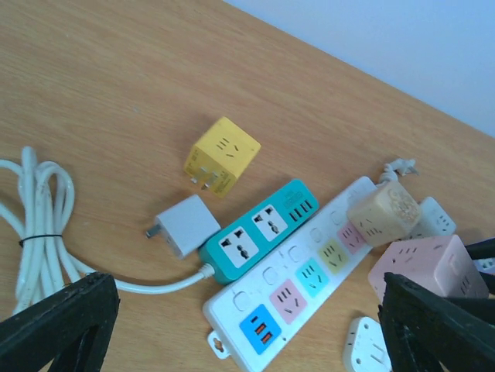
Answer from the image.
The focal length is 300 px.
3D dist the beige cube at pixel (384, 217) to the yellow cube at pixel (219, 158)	20.1 cm
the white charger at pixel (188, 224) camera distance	31.0 cm
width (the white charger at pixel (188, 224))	5.4 cm
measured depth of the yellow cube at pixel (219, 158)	32.2 cm
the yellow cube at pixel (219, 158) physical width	5.8 cm
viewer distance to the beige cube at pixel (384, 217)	34.8 cm
